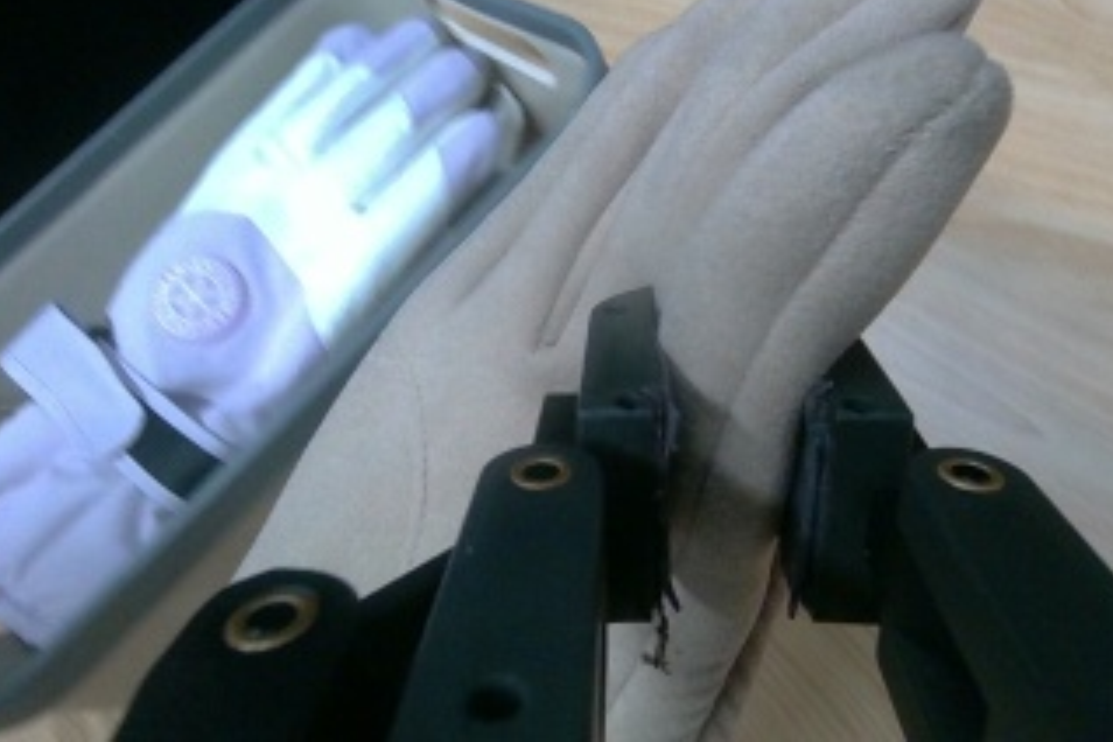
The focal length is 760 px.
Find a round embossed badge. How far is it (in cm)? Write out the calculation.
Position in the image: (201, 285)
Edges: (155, 297), (243, 297)
Span in the image = 243 - 155 = 88 px
True span ≈ 2.9 cm
Depth = focal length · true span / span in the image = 760 · 2.9 / 88 = 25.0 cm
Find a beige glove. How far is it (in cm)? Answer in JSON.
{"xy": [747, 183], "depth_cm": 8.4}
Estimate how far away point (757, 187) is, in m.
0.083
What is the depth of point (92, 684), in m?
0.205
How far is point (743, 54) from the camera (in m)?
0.093
